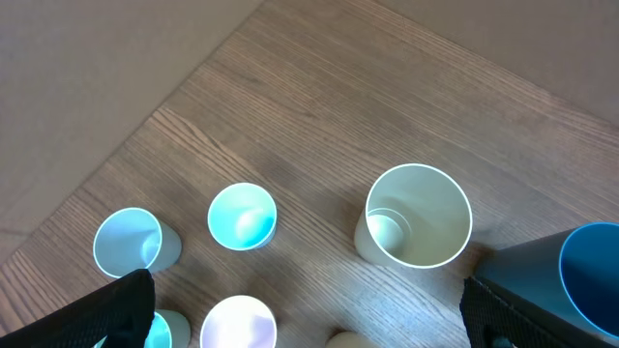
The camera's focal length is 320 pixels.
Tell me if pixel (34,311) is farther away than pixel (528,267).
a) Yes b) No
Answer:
a) Yes
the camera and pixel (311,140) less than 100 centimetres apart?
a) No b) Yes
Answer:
b) Yes
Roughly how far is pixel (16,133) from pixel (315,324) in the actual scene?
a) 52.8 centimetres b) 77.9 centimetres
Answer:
a) 52.8 centimetres
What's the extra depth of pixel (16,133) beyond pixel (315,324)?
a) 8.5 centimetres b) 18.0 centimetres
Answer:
a) 8.5 centimetres
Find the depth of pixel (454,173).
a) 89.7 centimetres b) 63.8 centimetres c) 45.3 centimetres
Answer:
c) 45.3 centimetres
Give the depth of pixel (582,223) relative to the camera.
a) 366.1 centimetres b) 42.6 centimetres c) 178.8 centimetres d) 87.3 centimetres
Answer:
b) 42.6 centimetres
